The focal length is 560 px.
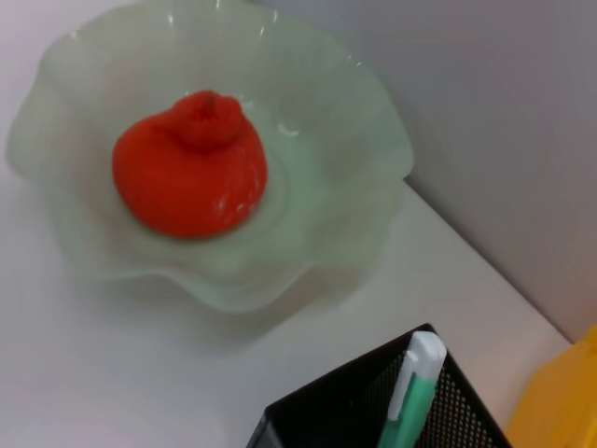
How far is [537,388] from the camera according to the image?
1.002 feet

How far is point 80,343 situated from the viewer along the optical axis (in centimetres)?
29.4

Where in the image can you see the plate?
(373, 150)

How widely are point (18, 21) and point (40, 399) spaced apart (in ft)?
0.896

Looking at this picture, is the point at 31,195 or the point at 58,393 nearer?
the point at 58,393

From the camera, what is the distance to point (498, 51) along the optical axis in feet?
0.985

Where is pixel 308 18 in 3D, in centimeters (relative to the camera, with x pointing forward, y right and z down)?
(40.5, 0.3, -14.8)

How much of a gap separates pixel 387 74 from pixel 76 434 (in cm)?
27.5

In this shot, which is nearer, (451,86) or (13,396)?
(13,396)

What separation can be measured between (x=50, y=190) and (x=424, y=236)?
22.6cm

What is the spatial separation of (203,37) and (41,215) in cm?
15.2

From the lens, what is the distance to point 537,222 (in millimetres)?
329

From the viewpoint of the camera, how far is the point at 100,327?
301mm

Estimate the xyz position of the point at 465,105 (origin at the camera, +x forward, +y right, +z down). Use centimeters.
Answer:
(33.3, 9.4, -7.0)

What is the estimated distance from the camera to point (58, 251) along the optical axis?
0.319 metres

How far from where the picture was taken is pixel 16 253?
1.028ft

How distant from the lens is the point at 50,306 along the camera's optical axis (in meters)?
0.301

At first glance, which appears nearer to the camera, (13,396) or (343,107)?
(13,396)
